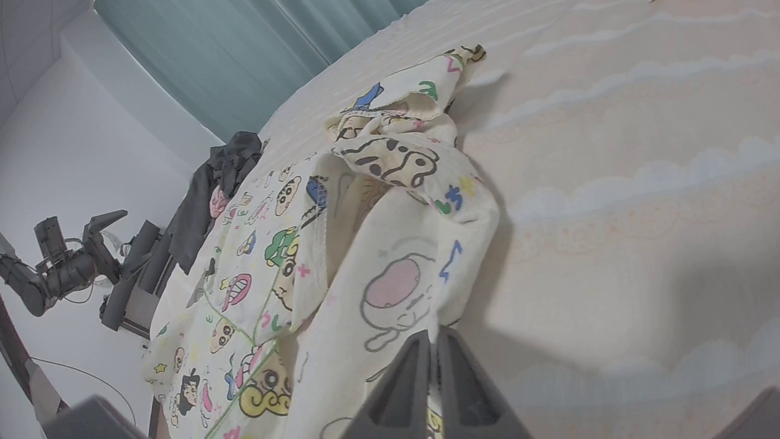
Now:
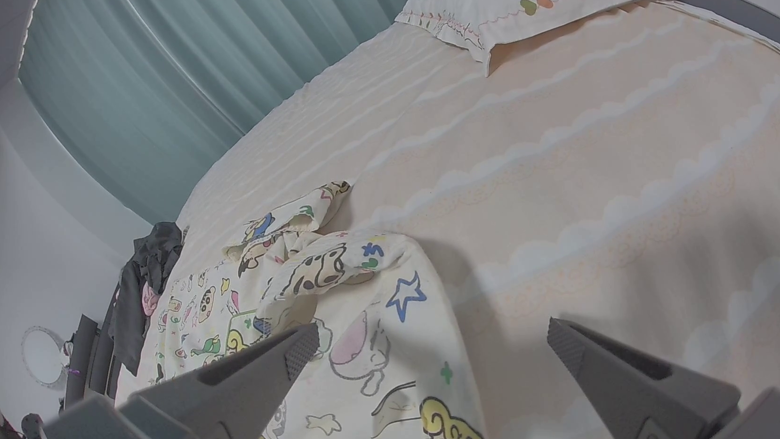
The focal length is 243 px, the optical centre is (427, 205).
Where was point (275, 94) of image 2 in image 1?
[366, 29]
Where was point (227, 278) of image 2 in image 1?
[318, 164]
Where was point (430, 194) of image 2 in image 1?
[624, 79]
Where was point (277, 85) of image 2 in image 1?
[371, 19]
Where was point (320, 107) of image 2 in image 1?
[432, 25]
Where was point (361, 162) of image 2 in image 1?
[511, 54]
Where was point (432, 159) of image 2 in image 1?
[616, 52]
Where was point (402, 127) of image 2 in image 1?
[562, 27]
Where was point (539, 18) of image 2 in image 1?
out of view
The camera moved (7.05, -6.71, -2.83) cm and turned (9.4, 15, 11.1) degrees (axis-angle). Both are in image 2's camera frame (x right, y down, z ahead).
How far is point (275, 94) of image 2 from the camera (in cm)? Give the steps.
In image 1: (366, 29)
Lens distortion: too large to triangulate
Estimated depth: about 123.9 cm
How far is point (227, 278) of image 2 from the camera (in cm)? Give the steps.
In image 1: (318, 164)
Lens distortion: too large to triangulate
Estimated depth: about 24.6 cm
